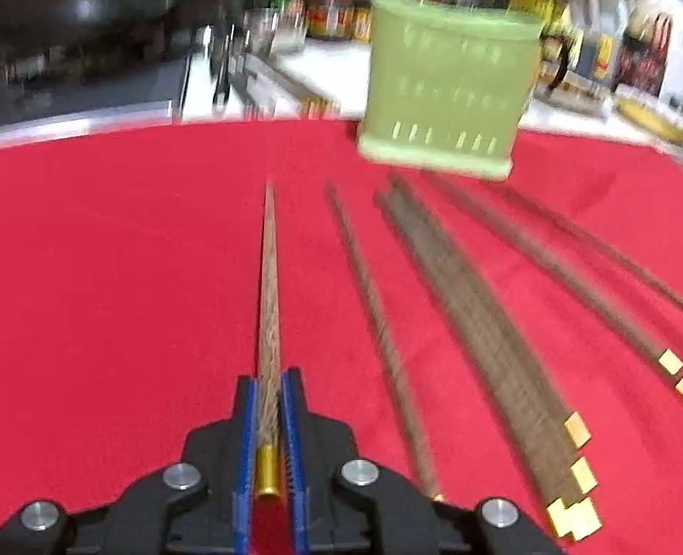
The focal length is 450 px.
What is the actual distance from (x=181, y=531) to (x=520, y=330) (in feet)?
0.702

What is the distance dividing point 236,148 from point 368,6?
55.8 centimetres

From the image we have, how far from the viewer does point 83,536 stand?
0.056 m

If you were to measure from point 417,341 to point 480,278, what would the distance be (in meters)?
0.067

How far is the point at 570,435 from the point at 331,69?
0.569 metres

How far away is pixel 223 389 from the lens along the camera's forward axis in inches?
7.28

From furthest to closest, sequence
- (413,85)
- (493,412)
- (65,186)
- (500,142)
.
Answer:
1. (500,142)
2. (413,85)
3. (65,186)
4. (493,412)

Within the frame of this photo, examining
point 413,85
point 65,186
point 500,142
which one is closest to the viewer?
point 65,186

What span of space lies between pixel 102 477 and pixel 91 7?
0.489 m

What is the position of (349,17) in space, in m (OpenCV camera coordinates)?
(0.030, -0.457, 0.706)

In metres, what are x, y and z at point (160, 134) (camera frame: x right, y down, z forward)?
(-0.159, -0.131, 0.369)

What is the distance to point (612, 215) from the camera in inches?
14.05

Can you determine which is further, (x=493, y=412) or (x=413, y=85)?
(x=413, y=85)

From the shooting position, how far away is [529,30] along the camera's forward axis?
29.6 centimetres

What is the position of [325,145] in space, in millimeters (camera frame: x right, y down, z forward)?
(-12, -113, 376)

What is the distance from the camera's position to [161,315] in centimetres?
21.2

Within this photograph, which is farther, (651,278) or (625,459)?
(651,278)

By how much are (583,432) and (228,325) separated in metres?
0.181

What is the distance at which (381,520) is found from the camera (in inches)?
2.51

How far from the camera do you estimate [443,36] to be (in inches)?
11.96

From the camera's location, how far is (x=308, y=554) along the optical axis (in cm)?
6.0

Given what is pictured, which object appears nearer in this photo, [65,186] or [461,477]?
[461,477]

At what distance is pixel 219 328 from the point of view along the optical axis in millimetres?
211
